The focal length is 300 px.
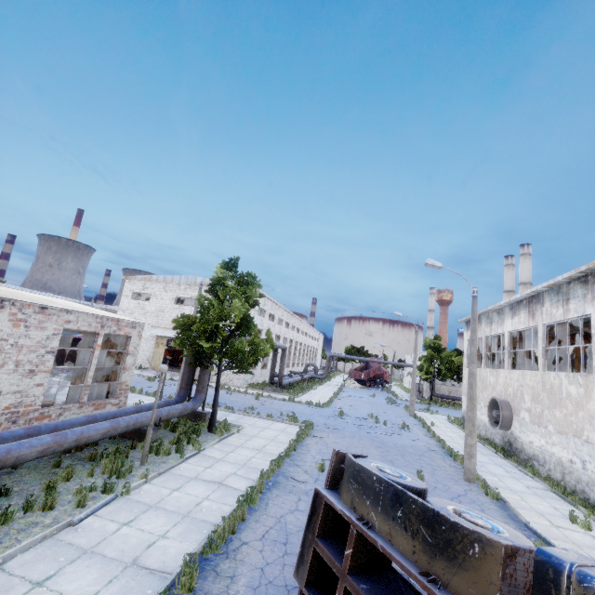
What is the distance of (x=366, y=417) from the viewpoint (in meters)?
25.1

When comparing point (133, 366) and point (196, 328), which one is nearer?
point (196, 328)

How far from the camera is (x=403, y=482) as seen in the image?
16.0 feet

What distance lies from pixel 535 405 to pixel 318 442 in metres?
12.3

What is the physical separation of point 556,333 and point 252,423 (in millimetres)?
17567

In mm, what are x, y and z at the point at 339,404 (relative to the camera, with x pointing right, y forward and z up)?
(4341, 30531, -11020)

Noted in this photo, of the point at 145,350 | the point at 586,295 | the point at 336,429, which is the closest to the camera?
the point at 586,295

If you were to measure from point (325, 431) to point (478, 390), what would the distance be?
47.8 feet

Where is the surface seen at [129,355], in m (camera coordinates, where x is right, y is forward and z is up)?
(-8.65, 15.34, -3.00)

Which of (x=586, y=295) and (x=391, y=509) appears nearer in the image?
(x=391, y=509)

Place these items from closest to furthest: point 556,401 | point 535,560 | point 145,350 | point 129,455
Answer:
point 535,560 < point 129,455 < point 556,401 < point 145,350

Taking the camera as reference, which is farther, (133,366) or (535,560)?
(133,366)

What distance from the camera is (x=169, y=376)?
3331cm

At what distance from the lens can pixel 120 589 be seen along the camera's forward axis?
533cm

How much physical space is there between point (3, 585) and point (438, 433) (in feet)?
80.6

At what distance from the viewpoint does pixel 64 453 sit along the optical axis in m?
10.4

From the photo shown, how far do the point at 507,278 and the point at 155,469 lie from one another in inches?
3080

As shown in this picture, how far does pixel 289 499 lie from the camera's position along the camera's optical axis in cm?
944

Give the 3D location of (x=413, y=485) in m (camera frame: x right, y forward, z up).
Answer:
(1.89, 4.86, -3.07)

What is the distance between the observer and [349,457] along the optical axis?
17.8 ft

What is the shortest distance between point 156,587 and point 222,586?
1201 mm

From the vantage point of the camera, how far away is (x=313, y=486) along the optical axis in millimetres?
10625

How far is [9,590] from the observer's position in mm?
5012
